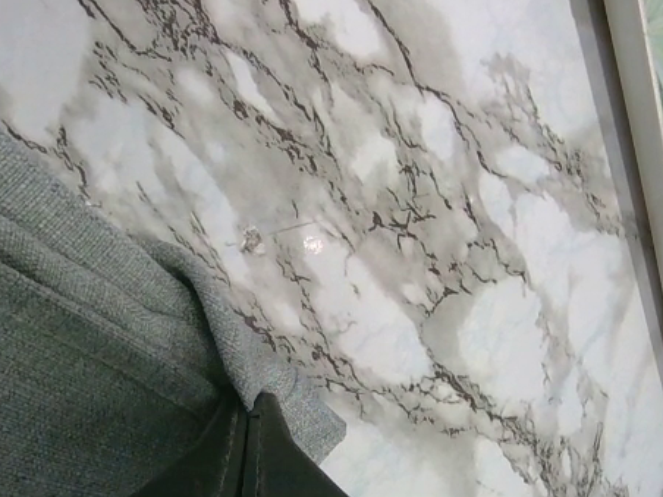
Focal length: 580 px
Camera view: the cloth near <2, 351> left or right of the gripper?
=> left
